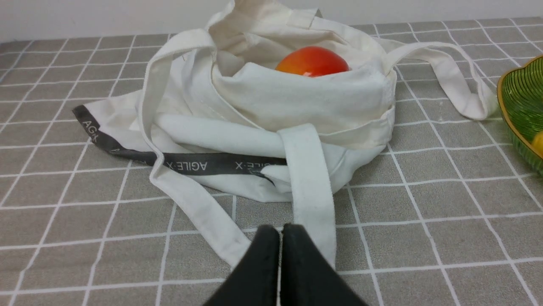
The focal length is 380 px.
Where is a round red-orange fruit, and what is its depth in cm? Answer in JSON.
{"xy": [312, 61], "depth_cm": 33.4}
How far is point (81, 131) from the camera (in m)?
0.381
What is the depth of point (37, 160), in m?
0.351
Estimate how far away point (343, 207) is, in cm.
30.2
